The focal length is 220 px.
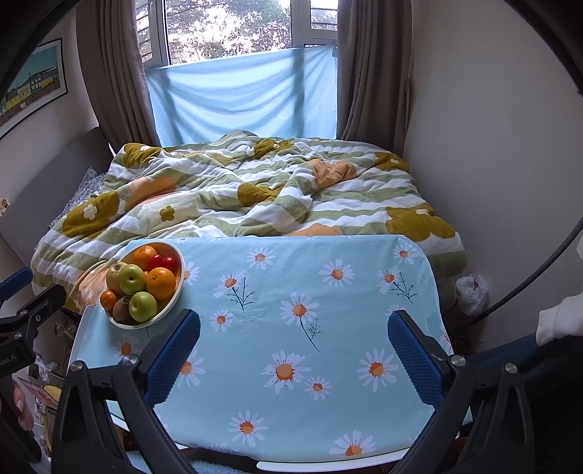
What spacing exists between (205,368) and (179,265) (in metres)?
0.200

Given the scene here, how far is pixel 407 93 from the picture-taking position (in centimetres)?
93.4

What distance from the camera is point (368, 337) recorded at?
0.316 metres

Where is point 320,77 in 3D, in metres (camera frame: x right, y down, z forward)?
(0.184, -1.123, 1.137)

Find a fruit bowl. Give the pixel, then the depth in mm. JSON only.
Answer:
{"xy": [179, 287], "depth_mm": 343}

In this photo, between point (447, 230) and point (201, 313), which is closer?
point (201, 313)

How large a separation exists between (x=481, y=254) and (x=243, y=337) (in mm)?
861

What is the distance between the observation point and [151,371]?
62 millimetres

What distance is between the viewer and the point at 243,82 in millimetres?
1153

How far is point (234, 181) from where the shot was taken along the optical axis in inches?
33.49

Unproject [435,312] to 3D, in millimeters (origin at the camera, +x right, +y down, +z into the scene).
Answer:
(230, 101, 295)

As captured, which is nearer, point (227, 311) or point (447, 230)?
point (227, 311)

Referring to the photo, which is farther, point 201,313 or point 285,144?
point 285,144

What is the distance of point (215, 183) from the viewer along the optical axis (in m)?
0.890

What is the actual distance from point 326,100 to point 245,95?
55.4cm

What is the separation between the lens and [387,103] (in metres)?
1.090

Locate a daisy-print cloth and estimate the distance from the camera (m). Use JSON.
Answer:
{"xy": [291, 401], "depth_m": 0.256}

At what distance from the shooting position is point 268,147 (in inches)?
44.46

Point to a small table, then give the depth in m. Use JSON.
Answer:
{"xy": [364, 291], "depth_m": 0.371}

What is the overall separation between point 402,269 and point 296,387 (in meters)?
0.288
